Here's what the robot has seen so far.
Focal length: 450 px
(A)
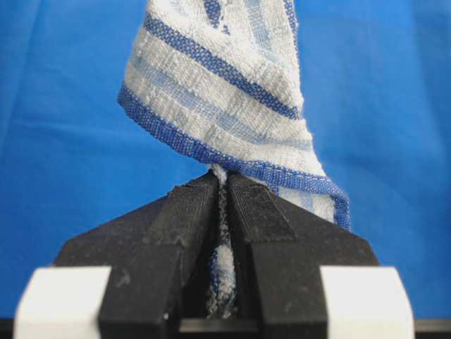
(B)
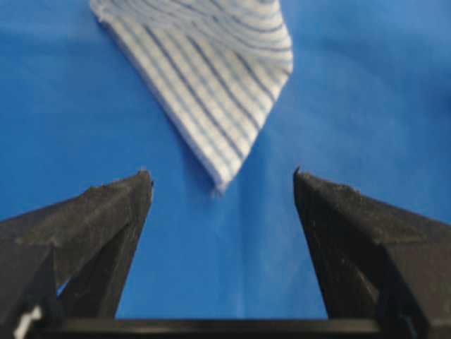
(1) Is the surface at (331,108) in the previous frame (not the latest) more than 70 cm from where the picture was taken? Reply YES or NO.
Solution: NO
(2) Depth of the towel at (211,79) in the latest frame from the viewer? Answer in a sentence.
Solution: Seen from the camera, the towel at (211,79) in the latest frame lies at a depth of 42 cm.
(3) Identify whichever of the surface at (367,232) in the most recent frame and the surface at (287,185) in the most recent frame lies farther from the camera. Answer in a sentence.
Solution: In terms of distance to the camera, between the surface at (367,232) in the most recent frame and the surface at (287,185) in the most recent frame the larger belongs to the surface at (287,185) in the most recent frame.
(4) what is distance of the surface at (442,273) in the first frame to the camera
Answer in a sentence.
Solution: The surface at (442,273) in the first frame is at a depth of 46 cm.
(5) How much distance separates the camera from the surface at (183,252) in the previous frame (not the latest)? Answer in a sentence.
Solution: The estimated depth of the surface at (183,252) in the previous frame (not the latest) from the camera is 9 cm.
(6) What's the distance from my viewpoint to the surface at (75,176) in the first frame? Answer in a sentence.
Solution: The surface at (75,176) in the first frame is at a depth of 44 cm.
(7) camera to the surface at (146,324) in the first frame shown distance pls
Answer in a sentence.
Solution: The surface at (146,324) in the first frame shown sits 7 cm from the camera.
